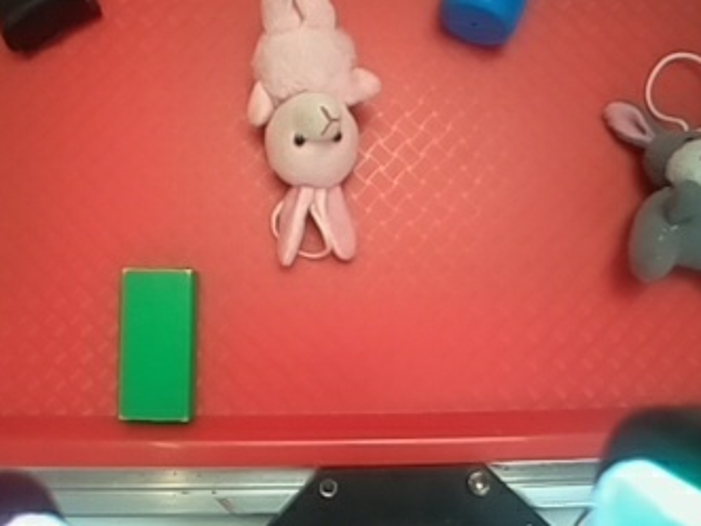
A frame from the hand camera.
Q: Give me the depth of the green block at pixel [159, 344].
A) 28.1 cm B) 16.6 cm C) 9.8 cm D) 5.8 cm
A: A) 28.1 cm
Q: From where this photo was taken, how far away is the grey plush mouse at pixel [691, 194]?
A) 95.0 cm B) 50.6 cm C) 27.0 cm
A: C) 27.0 cm
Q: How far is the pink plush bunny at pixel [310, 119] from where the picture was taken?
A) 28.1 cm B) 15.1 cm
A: A) 28.1 cm
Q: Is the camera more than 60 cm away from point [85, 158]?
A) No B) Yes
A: A) No
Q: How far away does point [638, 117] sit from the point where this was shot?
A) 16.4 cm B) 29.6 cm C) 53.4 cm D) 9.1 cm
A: B) 29.6 cm
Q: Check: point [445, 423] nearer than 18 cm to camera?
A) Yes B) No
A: B) No
